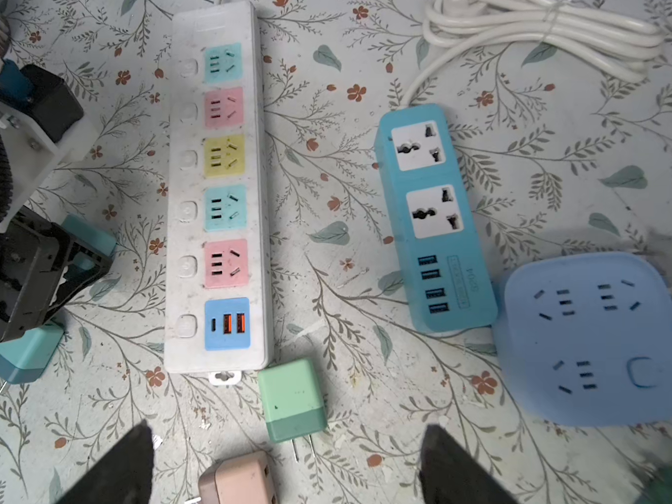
If the blue power strip seen at 451,300 were stacked directly on top of the blue square socket block seen at 227,312, which way would the blue power strip seen at 451,300 have to shift sideways in the image: right or left?
=> Left.
Looking at this photo's reflection in a mirror, which side of the picture is the white power strip seen at 217,234 on, left or right?
=> Right.
If the blue power strip seen at 451,300 and the plug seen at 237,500 swapped places, on which side of the blue power strip seen at 451,300 would the plug then be in the image, left or right?
=> Right.
Would the white power strip seen at 217,234 get closer to the centre if the camera's view shifted left?
=> Yes.
